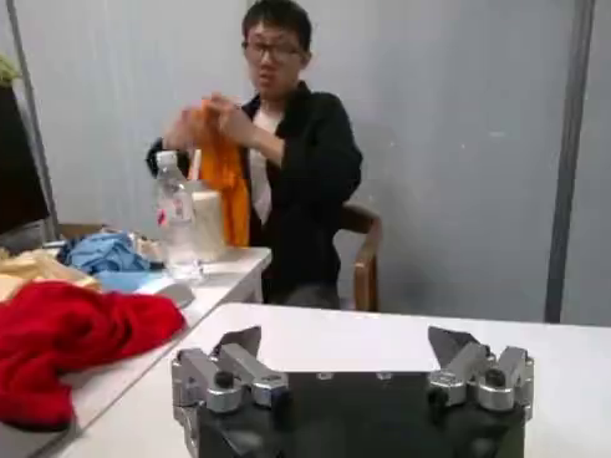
> How far off is point (235, 243) from whoever took this picture?
Point (235, 243) sits about 0.95 m away.
> How far off is point (493, 148) from whoever took this picture?
Point (493, 148) sits about 1.63 m away.
> How far off is point (393, 261) from whoever took this picture?
Point (393, 261) sits about 1.84 m away.
> How far off is point (546, 64) from whoever took this picture?
Point (546, 64) sits about 1.52 m away.
> How far off is point (490, 289) from whoever took this picture?
Point (490, 289) sits about 1.76 m away.
> How far off is point (90, 220) from whoever took this picture?
Point (90, 220) sits about 2.11 m away.
> what depth is point (385, 55) at
Estimated at 1.65 m.
> What is the true 3D distance from point (493, 148) to point (385, 55)?
0.58 m
